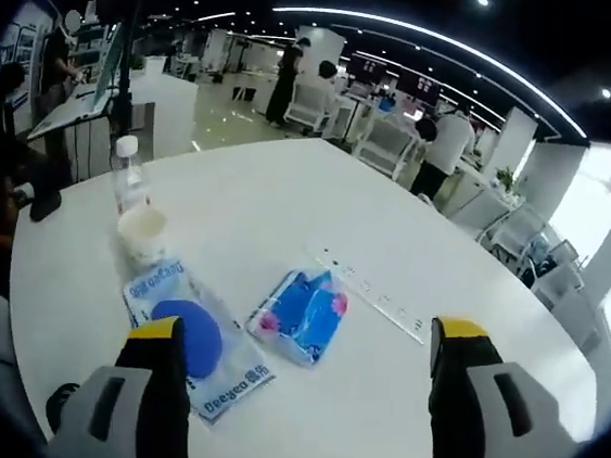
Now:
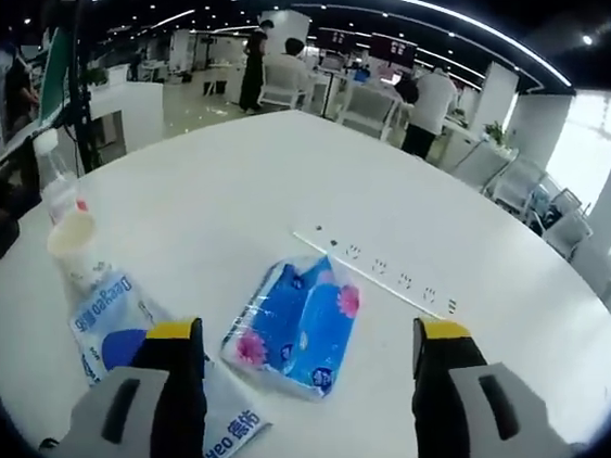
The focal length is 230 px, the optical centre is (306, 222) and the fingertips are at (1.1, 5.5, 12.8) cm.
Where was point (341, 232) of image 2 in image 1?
[344, 255]
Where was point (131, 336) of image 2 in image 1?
[181, 306]
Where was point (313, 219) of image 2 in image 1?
[323, 242]
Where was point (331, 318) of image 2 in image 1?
[326, 314]
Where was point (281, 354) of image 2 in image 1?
[289, 330]
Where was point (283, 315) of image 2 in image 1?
[294, 306]
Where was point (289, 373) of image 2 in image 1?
[296, 338]
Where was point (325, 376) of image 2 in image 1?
[315, 350]
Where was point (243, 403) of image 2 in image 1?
[258, 359]
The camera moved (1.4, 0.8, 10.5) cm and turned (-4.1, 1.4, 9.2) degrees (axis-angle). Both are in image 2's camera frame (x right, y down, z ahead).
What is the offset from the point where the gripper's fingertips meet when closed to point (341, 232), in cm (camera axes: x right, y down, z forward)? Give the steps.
Same point in image 1: (344, 255)
Lens distortion: small
Without the rotation = (344, 255) rotated by (4.1, -1.4, -9.2) degrees = (341, 232)
Disparity in x = 341 − 341 = 0 px, too small to triangulate
Estimated depth ≈ 34.4 cm
Right of the camera = (x − centre x) × depth ÷ focal length = (341 − 306) × 34.4 ÷ 230 = 5.2 cm
Down from the camera = (y − centre y) × depth ÷ focal length = (232 − 222) × 34.4 ÷ 230 = 1.5 cm
From the fingertips = (right, down, depth) − fingertips = (5.2, 1.5, 34.4) − (1.1, 5.5, 12.8) = (4.1, -4.0, 21.6) cm
Is that point where the fingertips would close? no
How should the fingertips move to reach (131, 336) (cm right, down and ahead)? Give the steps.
Same point in image 1: (181, 306)
Lens distortion: too large to triangulate
Estimated depth ≈ 14.9 cm
Right of the camera ≈ -16.5 cm
Down from the camera ≈ 10.9 cm
From the fingertips = (right, down, depth) − fingertips = (-16.5, 10.9, 14.9) − (1.1, 5.5, 12.8) = (-17.6, 5.4, 2.1) cm
Is that point where the fingertips would close? no
